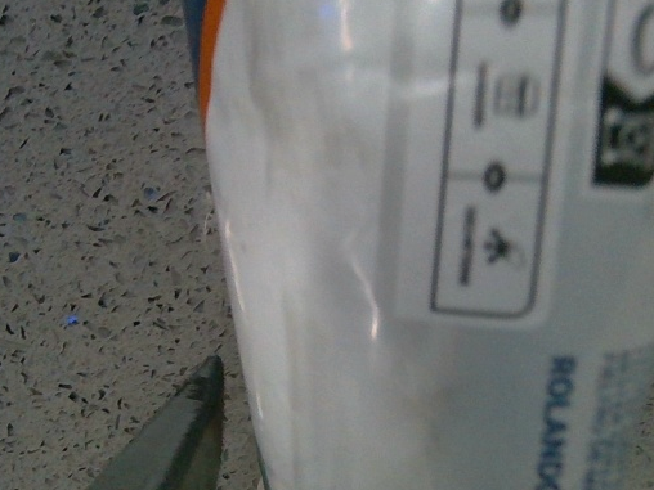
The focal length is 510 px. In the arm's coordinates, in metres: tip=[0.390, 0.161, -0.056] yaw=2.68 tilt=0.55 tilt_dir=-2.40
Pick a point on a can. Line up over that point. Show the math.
Can: pixel (402, 265)
Where the gripper would land: (277, 343)
Error right in the image ≈ -0.004 m
Error up in the image ≈ 0.022 m
Image right, in the arm's axes = (cos(yaw), sin(yaw)) = (cos(2.68), sin(2.68)) = (-0.895, 0.445)
Image up, in the arm's axes = (-sin(yaw), cos(yaw)) = (-0.445, -0.895)
Move = error right × image right + error up × image up = -0.004 × (-0.895, 0.445) + 0.022 × (-0.445, -0.895) = (-0.006, -0.021) m
New position = tip + move = (0.390, 0.161) + (-0.006, -0.021) = (0.384, 0.140) m
Length of the move = √((-0.006)² + (-0.021)²) = 0.022 m
Lined up to begin with (within 0.02 m)? 0.022 ≥ 0.02, so no
